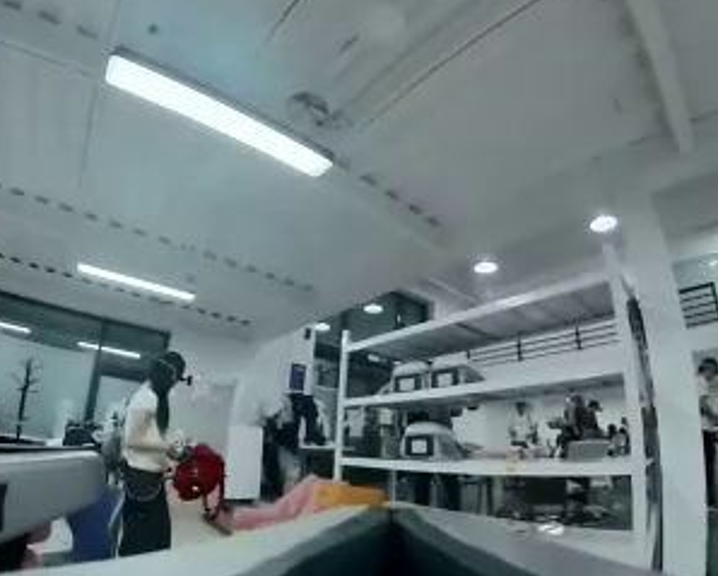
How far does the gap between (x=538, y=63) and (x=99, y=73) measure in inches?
89.42

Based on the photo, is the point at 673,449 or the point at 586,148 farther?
the point at 586,148

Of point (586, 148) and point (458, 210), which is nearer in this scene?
point (586, 148)

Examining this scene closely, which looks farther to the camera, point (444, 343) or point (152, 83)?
point (444, 343)

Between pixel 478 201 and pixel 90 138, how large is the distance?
2888 mm

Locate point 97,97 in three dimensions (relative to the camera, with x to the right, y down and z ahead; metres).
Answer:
(-1.618, -1.197, 1.906)

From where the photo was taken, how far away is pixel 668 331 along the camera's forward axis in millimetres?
1547

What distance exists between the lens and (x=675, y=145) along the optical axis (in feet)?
5.690

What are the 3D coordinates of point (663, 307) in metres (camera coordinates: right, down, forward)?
(1.669, 0.070, 1.607)

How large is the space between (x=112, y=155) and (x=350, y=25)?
1.941m

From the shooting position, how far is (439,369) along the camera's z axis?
2297 millimetres

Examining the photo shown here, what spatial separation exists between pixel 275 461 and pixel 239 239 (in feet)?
11.606

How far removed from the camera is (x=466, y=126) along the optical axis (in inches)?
82.62

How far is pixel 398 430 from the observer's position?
8.128ft

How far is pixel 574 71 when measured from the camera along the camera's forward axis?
1.623 m

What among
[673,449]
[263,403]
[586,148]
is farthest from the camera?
[263,403]

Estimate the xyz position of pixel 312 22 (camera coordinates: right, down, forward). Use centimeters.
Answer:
(-24.3, -127.9, 157.4)

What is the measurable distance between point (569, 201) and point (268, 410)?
196.03 inches

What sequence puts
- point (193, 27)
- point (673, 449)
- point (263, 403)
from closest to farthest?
point (673, 449), point (193, 27), point (263, 403)

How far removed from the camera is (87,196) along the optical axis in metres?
2.794

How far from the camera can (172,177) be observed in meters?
2.636

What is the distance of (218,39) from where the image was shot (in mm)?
1648

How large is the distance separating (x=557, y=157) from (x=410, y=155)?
3.311 feet
